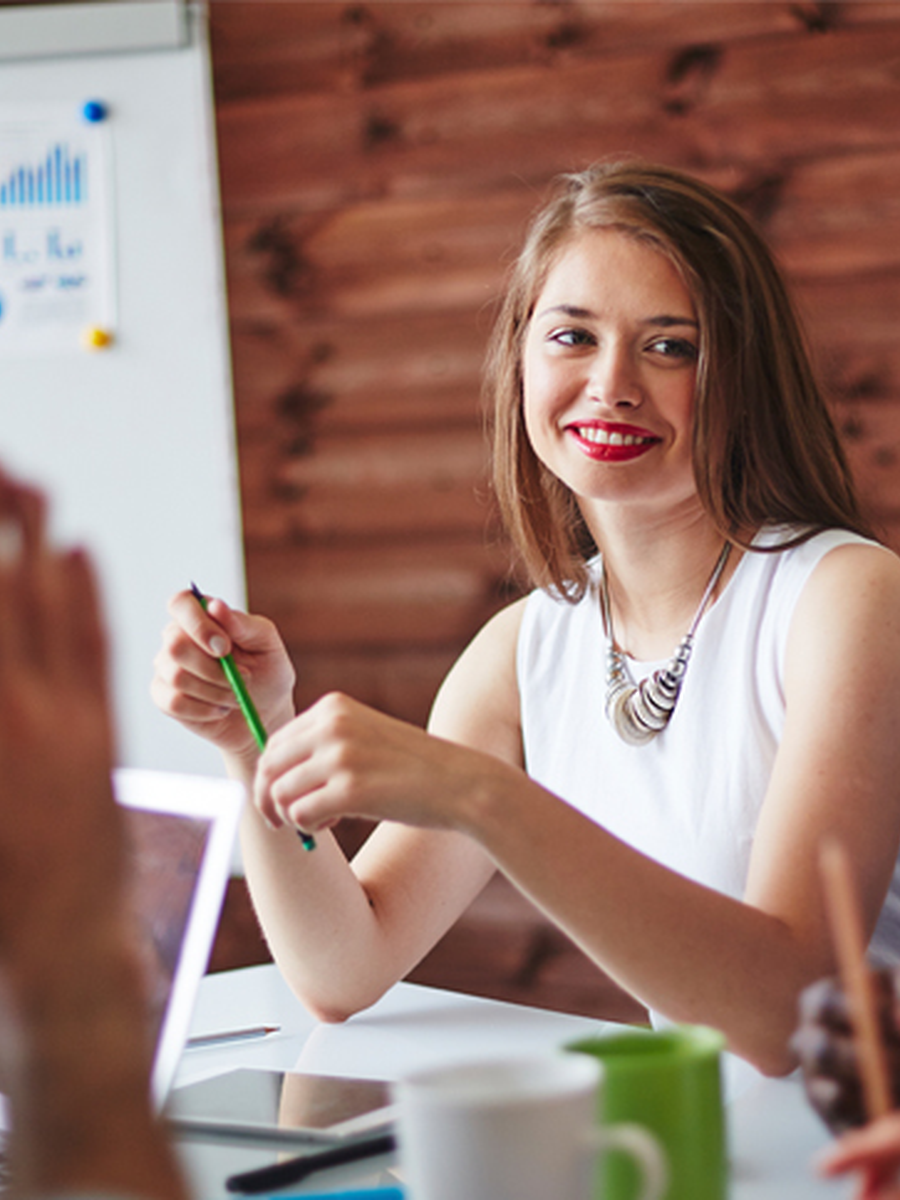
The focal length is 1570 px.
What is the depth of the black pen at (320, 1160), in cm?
93.7
